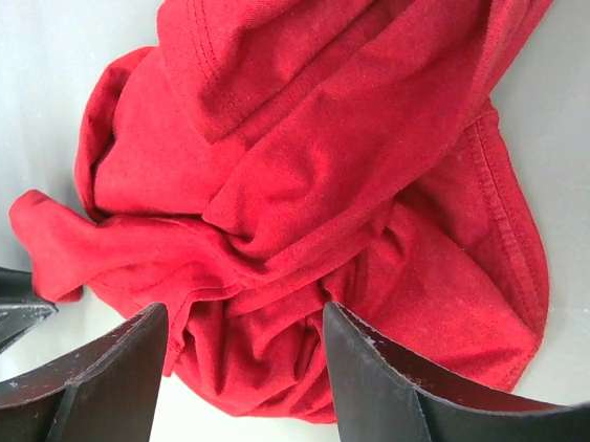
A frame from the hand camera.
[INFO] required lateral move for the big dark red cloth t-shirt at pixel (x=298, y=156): right
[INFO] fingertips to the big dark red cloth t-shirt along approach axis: 7.8 cm
